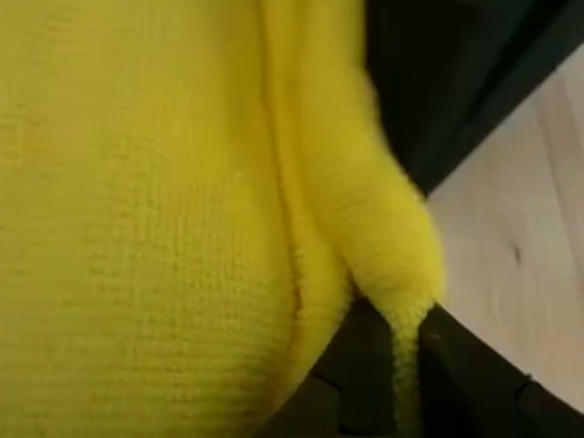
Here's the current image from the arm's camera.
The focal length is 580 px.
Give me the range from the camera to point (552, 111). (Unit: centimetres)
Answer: about 19.5 centimetres
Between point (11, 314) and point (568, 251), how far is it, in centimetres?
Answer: about 16.0 centimetres
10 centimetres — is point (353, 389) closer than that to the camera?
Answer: yes
